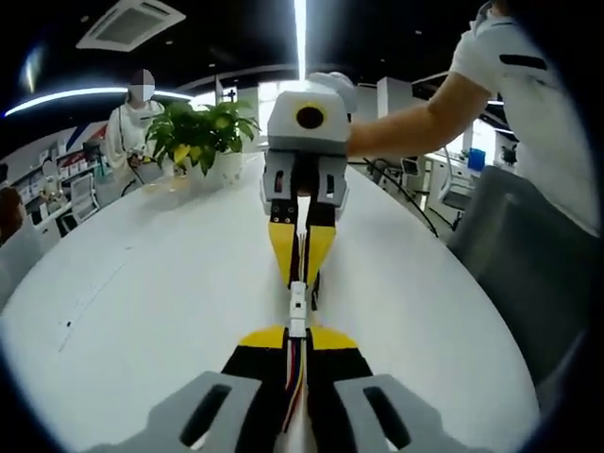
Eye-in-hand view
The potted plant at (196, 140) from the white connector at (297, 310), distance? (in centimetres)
53.4 centimetres.
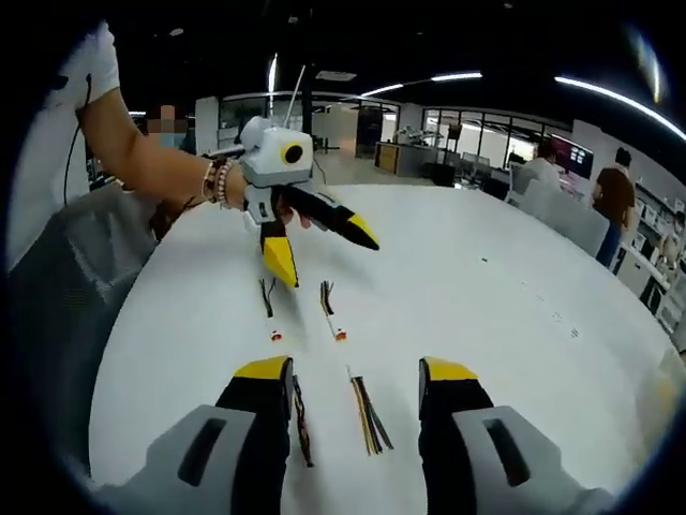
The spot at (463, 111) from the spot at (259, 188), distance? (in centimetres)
676.1 centimetres.
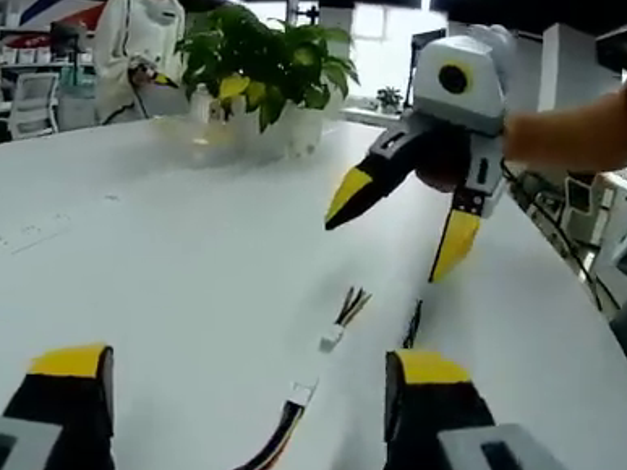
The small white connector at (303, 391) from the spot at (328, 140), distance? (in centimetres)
94.5 centimetres.
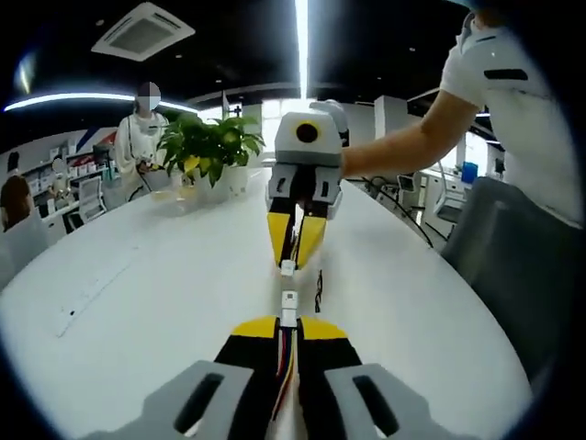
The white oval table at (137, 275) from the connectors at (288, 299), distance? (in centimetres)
27.3 centimetres.
